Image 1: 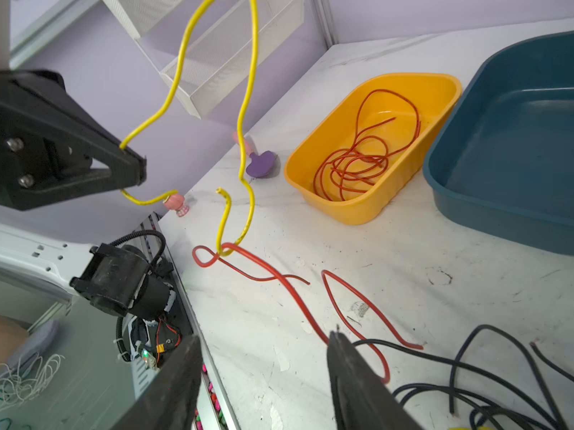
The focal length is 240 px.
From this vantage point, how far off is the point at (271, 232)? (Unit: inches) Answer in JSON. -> {"value_in": 16.4}
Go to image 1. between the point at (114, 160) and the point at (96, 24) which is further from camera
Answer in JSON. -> {"value": "point at (96, 24)"}
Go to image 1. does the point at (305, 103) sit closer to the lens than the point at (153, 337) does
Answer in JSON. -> {"value": false}
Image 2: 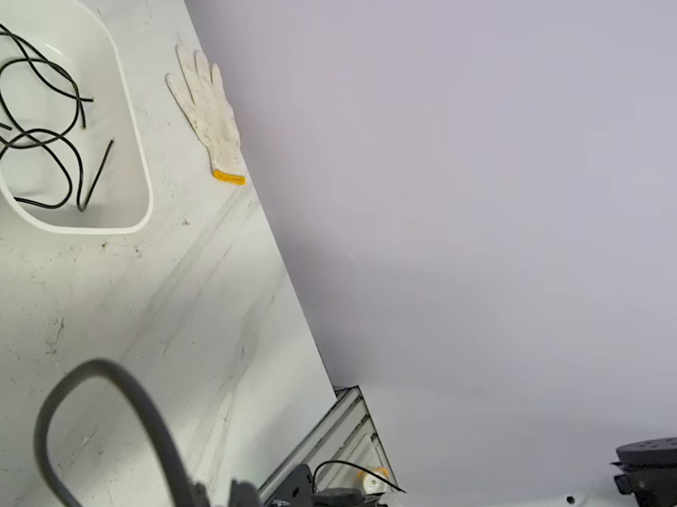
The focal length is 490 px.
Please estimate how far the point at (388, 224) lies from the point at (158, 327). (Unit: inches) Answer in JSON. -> {"value_in": 15.8}
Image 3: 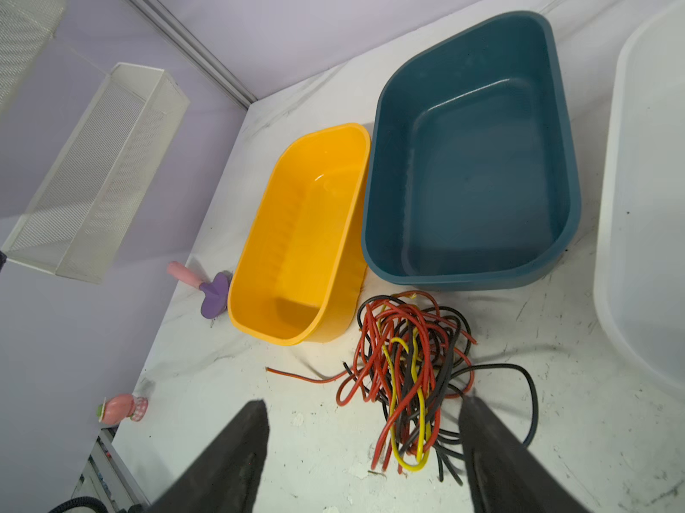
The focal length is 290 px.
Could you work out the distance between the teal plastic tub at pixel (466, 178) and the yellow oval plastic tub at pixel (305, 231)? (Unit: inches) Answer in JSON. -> {"value_in": 8.8}
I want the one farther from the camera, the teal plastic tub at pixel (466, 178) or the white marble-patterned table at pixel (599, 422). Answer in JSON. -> {"value": "teal plastic tub"}
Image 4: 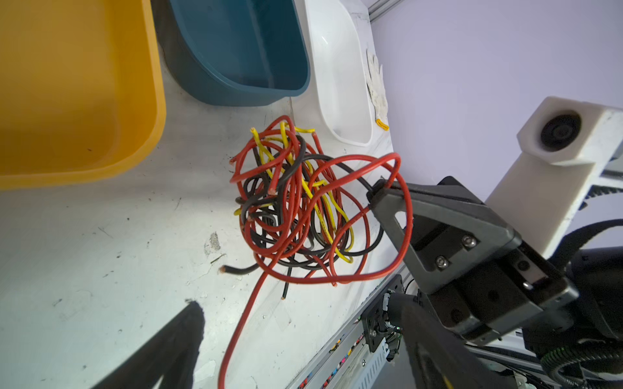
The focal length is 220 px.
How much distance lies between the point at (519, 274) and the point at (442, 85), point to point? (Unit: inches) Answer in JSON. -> {"value_in": 25.9}
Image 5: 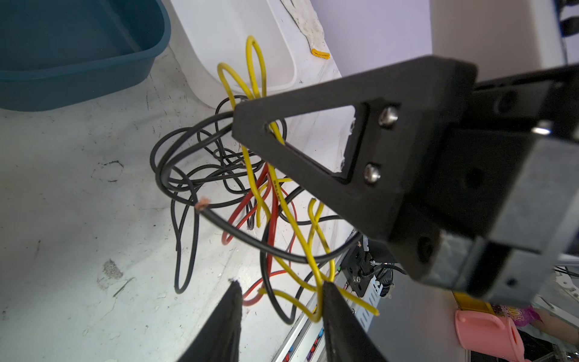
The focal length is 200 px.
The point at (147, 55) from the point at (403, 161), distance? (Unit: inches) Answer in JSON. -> {"value_in": 8.5}
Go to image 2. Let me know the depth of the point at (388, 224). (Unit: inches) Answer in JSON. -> {"value_in": 31.1}
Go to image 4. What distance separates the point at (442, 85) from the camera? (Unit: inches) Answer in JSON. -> {"value_in": 25.0}
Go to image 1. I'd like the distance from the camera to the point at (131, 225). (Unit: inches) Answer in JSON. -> {"value_in": 24.8}
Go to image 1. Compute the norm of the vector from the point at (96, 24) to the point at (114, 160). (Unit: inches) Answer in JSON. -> {"value_in": 20.4}
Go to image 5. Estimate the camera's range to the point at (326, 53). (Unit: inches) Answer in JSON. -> {"value_in": 20.3}
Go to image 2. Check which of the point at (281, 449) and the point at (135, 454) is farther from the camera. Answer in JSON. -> {"value": "point at (281, 449)"}
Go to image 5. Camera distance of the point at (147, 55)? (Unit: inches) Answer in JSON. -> {"value_in": 7.0}
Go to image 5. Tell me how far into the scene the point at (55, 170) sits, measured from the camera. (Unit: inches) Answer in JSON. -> {"value_in": 6.8}
